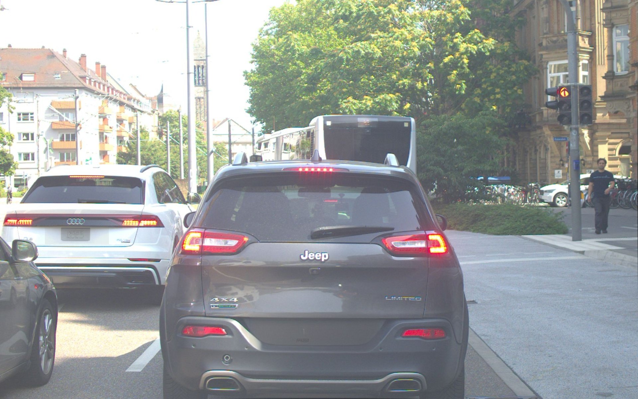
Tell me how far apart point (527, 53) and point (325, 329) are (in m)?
65.6

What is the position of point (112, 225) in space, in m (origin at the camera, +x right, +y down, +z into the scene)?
(-2.26, 0.33, 12.63)

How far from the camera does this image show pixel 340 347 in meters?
6.24

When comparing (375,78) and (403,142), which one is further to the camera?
(375,78)

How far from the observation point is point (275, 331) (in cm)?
612

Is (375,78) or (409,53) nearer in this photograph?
(409,53)

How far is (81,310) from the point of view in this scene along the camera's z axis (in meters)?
13.0

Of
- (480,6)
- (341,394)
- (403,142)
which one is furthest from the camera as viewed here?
(480,6)

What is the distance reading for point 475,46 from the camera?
61622 millimetres

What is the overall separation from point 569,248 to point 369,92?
2146 inches

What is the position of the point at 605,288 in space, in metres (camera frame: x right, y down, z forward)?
(3.68, 1.18, 14.48)

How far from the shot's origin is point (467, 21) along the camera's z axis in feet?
199

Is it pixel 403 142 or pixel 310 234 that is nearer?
pixel 310 234

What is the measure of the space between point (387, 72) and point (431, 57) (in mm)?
3222

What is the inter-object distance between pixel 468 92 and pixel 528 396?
56951 millimetres

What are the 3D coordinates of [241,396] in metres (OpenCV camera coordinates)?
(-0.41, 1.10, 6.27)

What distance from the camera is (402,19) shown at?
224 ft

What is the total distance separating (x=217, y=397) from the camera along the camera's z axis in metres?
6.27

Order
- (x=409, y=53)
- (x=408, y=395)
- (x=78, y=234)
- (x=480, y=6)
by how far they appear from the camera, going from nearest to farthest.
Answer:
(x=408, y=395)
(x=78, y=234)
(x=409, y=53)
(x=480, y=6)

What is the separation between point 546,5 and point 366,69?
11.4 m

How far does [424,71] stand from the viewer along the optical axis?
65.8 meters

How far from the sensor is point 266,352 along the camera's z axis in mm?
6244

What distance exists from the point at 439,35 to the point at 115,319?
53.8 metres
